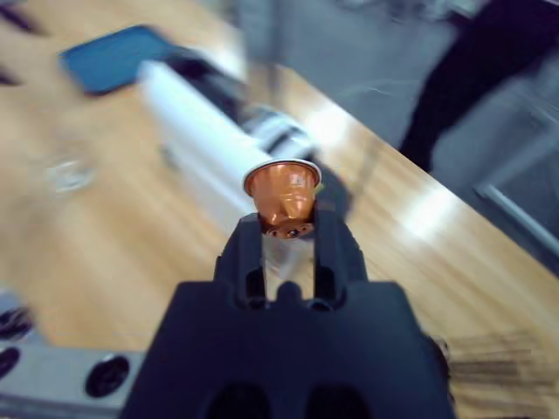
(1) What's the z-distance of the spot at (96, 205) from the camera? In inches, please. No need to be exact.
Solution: ~16 in.
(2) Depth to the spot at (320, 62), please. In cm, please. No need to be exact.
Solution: ~197 cm.
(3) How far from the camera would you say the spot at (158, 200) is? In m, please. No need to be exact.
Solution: ~0.44 m.
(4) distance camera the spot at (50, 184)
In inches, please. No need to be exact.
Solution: ~16 in.
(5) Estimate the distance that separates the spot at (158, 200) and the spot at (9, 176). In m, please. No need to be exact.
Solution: ~0.25 m.
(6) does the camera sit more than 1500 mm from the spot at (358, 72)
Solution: Yes.
